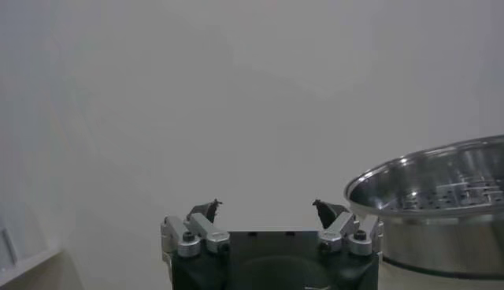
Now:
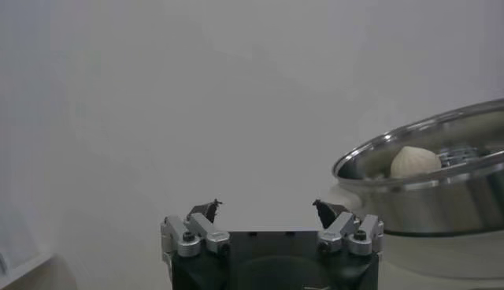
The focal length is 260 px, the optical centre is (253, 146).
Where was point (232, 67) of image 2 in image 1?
[249, 78]
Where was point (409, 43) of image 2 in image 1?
[431, 64]
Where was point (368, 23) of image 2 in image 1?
[390, 41]
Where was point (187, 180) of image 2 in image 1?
[196, 187]
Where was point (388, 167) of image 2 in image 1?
[403, 192]
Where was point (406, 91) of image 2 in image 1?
[426, 112]
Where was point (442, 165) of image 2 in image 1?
[461, 196]
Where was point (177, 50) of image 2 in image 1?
[196, 59]
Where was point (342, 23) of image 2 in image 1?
[363, 40]
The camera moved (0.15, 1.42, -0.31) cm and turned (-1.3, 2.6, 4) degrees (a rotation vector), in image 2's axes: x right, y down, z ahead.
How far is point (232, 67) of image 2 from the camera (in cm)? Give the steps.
In image 1: (249, 78)
Lens distortion: small
Without the rotation = (249, 78) rotated by (1.3, -2.6, -4) degrees = (232, 72)
Shift in y = 72 - 67 = 5 px, too small to triangulate
Depth ≈ 63.1 cm
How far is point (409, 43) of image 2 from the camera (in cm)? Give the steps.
In image 1: (431, 64)
Lens distortion: small
Without the rotation = (431, 64) rotated by (1.3, -2.6, -4) degrees = (409, 48)
Shift in y = 48 - 43 = 5 px, too small to triangulate
Depth ≈ 64.1 cm
